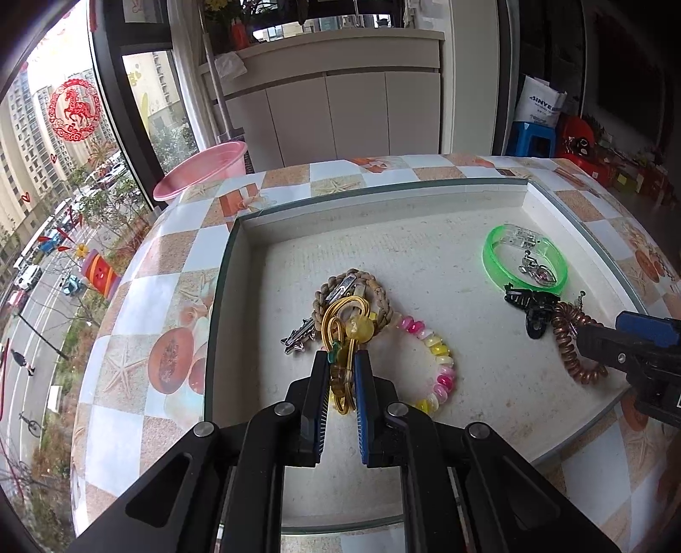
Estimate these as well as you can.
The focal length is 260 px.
Prompt: Tell me the distance from the camera to the point at (442, 192).
A: 5 inches
B: 8 inches
C: 3 inches
Response: B

Prompt: What depth does the camera see the point at (278, 154) at?
A: 33 inches
B: 104 inches
C: 49 inches
D: 71 inches
Response: C

Prompt: Of the point at (287, 436) and the point at (417, 340), is the latter farther from the camera?
A: Yes
B: No
Response: A

Prompt: Report the point-to-point distance between the point at (287, 436) and the point at (438, 350).
A: 3 inches
B: 2 inches
C: 4 inches
Response: C

Prompt: Which one is more in the foreground, the point at (245, 300) or the point at (438, 350)?
A: the point at (245, 300)
B: the point at (438, 350)
Response: B

Prompt: I want to know how far the point at (245, 300) is from the point at (417, 340).
A: 3 inches
B: 5 inches
Response: B

Prompt: Depth to the point at (343, 505), please. Answer in inches. A rough figure will do.
Response: 4 inches.

